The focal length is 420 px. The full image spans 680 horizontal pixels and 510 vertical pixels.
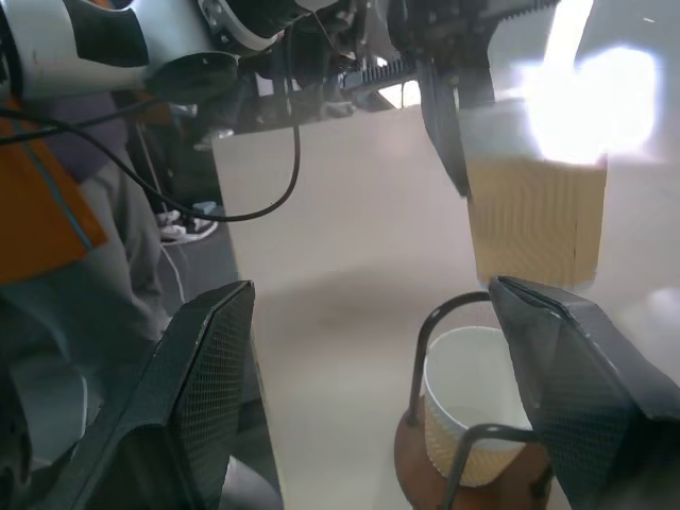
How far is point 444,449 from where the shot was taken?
0.249 meters

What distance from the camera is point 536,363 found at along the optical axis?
0.080 metres

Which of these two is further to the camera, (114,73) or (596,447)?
(114,73)

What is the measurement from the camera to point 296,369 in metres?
0.364

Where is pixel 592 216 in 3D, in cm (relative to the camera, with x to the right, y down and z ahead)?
(12.6, -1.9, 20.3)

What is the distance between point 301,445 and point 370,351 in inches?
3.93

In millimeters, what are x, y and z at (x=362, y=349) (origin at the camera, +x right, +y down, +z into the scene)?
(25, 84, 373)

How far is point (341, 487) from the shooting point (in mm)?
287

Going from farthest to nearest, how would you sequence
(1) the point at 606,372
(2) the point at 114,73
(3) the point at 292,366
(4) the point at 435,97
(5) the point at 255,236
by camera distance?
1. (5) the point at 255,236
2. (3) the point at 292,366
3. (2) the point at 114,73
4. (4) the point at 435,97
5. (1) the point at 606,372

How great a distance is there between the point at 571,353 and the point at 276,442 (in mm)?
289

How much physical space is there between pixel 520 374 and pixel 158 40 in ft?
0.998

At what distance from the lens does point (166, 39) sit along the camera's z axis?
0.282 m

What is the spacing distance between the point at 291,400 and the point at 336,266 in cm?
16.4

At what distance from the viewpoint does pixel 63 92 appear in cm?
27.1

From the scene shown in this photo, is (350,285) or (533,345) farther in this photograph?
(350,285)

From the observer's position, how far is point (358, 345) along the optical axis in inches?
14.79

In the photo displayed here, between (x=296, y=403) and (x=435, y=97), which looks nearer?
(x=435, y=97)

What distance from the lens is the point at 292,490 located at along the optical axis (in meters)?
0.288

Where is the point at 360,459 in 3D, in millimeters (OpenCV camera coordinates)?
(19, 147, 300)

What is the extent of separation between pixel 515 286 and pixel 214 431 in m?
0.068

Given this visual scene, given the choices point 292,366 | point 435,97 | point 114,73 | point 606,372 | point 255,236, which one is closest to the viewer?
point 606,372

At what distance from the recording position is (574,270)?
213 mm

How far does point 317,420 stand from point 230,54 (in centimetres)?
28.2
